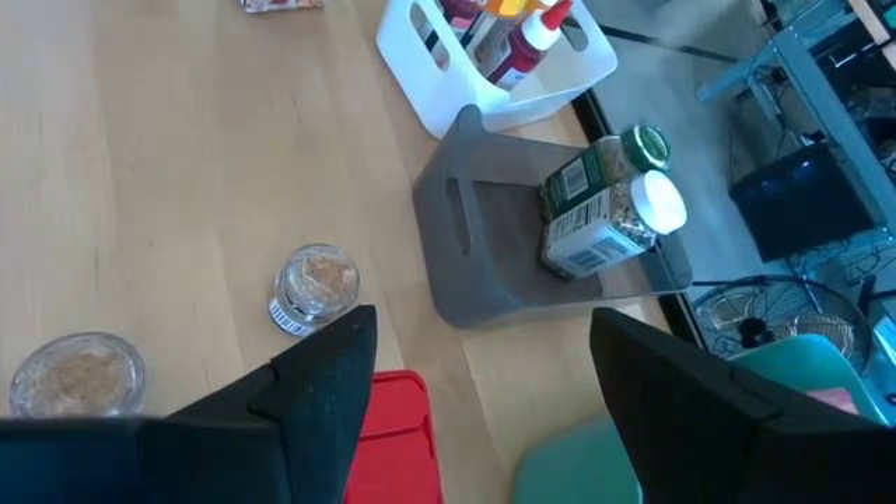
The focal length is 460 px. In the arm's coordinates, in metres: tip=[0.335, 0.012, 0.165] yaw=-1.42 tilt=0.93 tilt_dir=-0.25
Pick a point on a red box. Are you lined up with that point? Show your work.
Red box: pixel (394, 478)
Going straight down, the gripper lands at: (312, 412)
Error right in the picture: about 0.018 m
Error up in the picture: about -0.032 m
Picture right, in the arm's axes = (cos(yaw), sin(yaw)) = (cos(-1.42), sin(-1.42)) = (0.150, -0.989)
Picture up, in the arm's axes = (-sin(yaw), cos(yaw)) = (0.989, 0.150)
Move = error right * picture right + error up * picture up = 0.018 * (0.150, -0.989) + (-0.032) * (0.989, 0.150) = (-0.029, -0.023) m
New position = tip + move = (0.335, 0.012) + (-0.029, -0.023) = (0.306, -0.011) m
Length of the move = sqrt((-0.029)^2 + (-0.023)^2) = 0.037 m
Lined up (within 0.02 m)? 0.037 >= 0.02, so no
